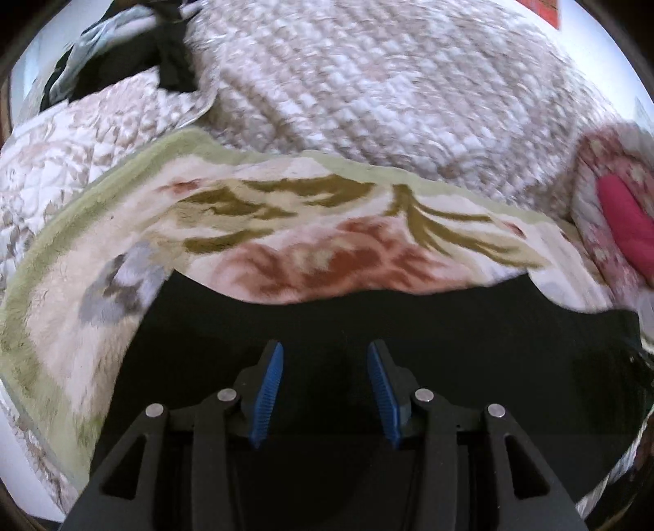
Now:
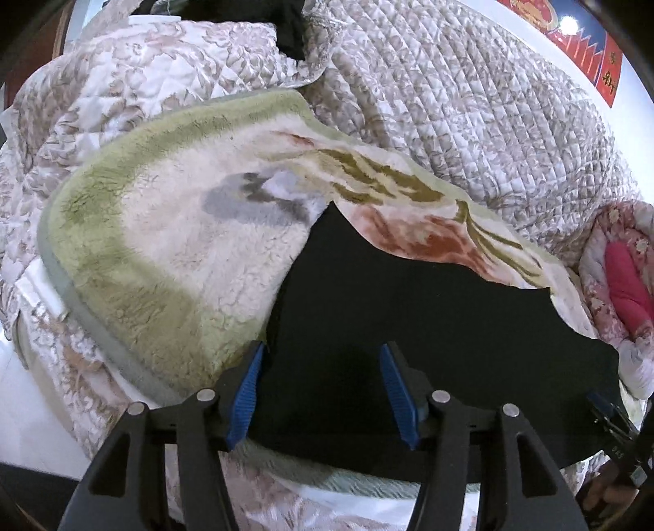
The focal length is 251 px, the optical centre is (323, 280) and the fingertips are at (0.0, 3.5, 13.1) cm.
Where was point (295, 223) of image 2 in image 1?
[125, 316]
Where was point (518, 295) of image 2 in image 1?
[482, 296]
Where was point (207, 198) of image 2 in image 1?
[82, 300]
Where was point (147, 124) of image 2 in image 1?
[34, 244]
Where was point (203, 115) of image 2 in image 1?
[75, 212]
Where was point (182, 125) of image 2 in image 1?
[57, 232]
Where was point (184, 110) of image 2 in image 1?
[61, 214]
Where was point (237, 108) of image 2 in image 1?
[110, 184]
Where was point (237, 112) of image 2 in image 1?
[111, 189]
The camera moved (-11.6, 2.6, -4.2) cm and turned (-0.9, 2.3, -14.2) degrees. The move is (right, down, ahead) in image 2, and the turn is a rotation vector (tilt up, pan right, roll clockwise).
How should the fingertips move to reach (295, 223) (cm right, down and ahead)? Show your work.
Same point in image 1: (125, 316)
Lens distortion: too large to triangulate
Estimated depth ~ 16.0 cm
Right of the camera = (x - centre x) * depth / focal length = (295 - 323) * 16.0 / 251 = -1.8 cm
Down from the camera = (y - centre y) * depth / focal length = (223 - 280) * 16.0 / 251 = -3.6 cm
Offset = (right, down, depth) - fingertips = (-1.8, -3.6, 16.0) - (0.0, 3.5, 13.1) = (-1.8, -7.1, 2.9) cm
Would closing now pinch that exact spot? no
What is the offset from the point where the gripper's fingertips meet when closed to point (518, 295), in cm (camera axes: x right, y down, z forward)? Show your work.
Same point in image 1: (482, 296)
Lens distortion: too large to triangulate
Estimated depth ~ 23.0 cm
Right of the camera ~ 23.1 cm
Down from the camera ~ 1.8 cm
Offset = (right, down, depth) - fingertips = (23.1, 1.8, 23.0) - (0.0, 3.5, 13.1) = (23.1, -1.7, 9.9) cm
Would closing now pinch that exact spot? no
